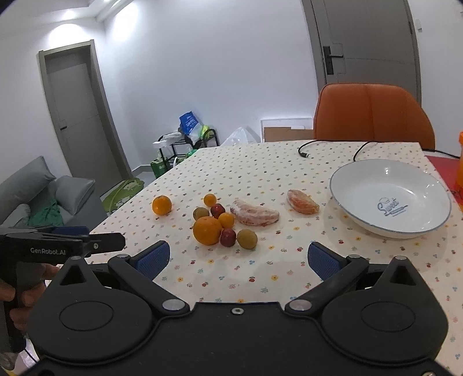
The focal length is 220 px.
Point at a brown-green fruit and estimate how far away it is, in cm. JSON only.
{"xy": [246, 238], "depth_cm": 27.5}
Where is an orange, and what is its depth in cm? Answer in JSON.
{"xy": [206, 229], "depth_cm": 29.2}
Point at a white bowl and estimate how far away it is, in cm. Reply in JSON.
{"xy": [393, 199], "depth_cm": 29.0}
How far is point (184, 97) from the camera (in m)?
1.993
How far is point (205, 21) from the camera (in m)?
1.486
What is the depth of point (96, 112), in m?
2.252
